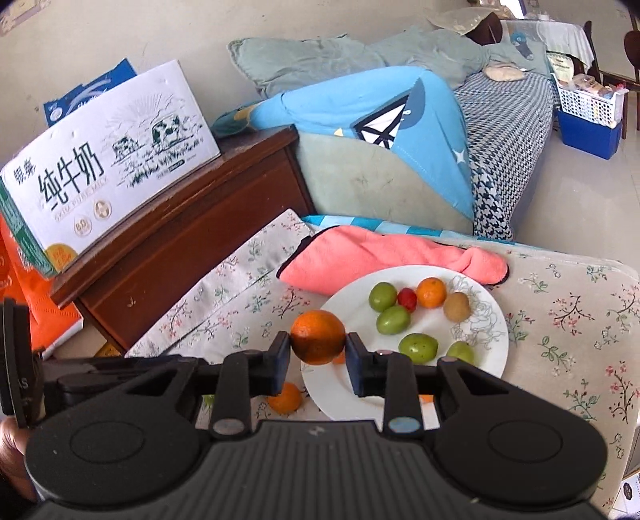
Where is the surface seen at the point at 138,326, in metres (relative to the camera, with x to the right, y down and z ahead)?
(-0.279, 0.090, 0.405)

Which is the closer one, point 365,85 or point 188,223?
point 365,85

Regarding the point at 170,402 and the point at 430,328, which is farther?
the point at 430,328

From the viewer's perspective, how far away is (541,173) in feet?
3.30

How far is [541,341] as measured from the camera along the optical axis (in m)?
0.22

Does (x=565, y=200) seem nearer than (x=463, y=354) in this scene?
No

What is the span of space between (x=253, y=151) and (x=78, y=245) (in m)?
0.32

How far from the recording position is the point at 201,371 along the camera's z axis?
0.281ft

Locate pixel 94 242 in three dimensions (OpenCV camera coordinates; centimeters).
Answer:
(-34.0, -4.2, 36.6)

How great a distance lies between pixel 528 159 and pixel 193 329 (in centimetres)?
95.6

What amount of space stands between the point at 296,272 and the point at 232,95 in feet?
2.15

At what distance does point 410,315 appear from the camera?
0.987 ft

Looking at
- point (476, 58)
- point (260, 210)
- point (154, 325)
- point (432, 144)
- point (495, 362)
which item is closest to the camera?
point (495, 362)

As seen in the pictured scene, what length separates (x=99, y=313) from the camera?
358 mm

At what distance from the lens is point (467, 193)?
1.208 feet

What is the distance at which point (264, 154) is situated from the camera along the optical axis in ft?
1.55

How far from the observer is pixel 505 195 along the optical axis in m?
0.53

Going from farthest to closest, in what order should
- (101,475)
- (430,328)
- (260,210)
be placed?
(260,210) > (430,328) > (101,475)

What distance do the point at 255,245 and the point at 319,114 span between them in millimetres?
243

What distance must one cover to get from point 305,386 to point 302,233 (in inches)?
12.32

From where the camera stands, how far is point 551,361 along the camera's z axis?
200 millimetres

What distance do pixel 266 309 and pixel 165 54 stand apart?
0.77 metres

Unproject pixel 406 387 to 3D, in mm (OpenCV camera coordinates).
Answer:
(25, 32, 74)
